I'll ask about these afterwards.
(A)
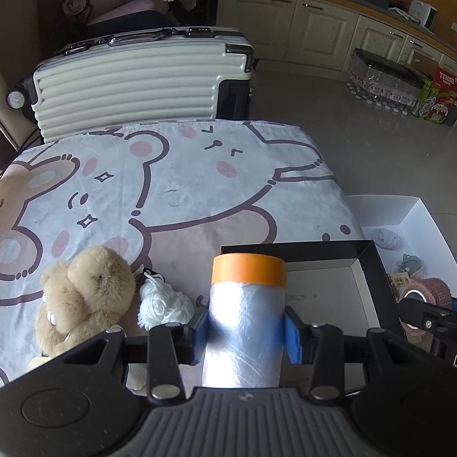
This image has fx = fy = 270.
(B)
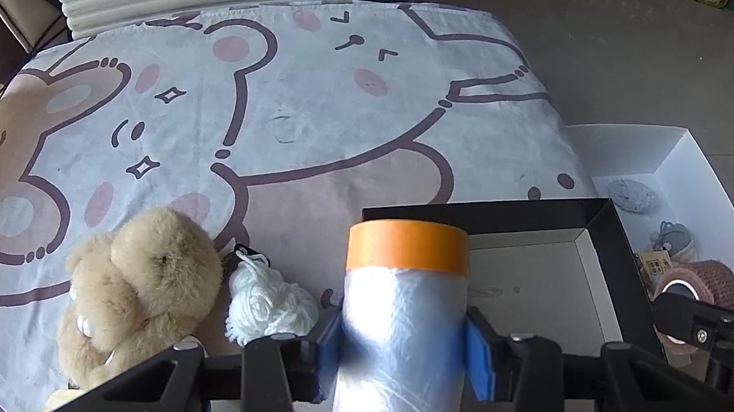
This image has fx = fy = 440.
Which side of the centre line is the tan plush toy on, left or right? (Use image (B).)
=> Left.
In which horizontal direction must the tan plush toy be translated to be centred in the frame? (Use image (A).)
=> Right.
